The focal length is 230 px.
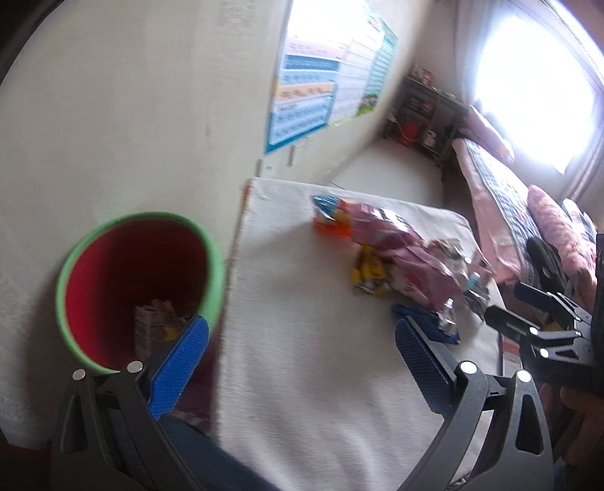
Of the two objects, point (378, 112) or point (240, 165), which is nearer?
point (240, 165)

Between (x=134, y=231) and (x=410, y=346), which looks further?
(x=134, y=231)

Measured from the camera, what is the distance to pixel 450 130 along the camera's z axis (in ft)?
5.620

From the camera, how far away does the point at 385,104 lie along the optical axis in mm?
1504

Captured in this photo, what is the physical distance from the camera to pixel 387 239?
30.6 centimetres

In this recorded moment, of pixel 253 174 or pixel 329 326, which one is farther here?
pixel 253 174

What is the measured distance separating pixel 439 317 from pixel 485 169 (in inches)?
47.25

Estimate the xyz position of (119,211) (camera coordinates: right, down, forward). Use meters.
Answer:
(-0.297, -0.070, 0.285)

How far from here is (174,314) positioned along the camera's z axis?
41.7 cm

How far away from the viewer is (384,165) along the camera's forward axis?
159.8 cm

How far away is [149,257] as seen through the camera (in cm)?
33.2

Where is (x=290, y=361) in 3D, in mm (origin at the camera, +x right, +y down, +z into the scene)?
(-13, 115, 232)

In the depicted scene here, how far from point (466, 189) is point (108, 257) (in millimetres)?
1548

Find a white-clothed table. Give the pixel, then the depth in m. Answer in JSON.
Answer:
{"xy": [302, 377], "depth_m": 0.223}

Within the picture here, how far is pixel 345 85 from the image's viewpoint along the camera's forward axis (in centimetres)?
74.6

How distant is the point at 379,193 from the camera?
132.5 centimetres

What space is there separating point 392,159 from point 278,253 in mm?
1796

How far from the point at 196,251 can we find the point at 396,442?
0.353 metres
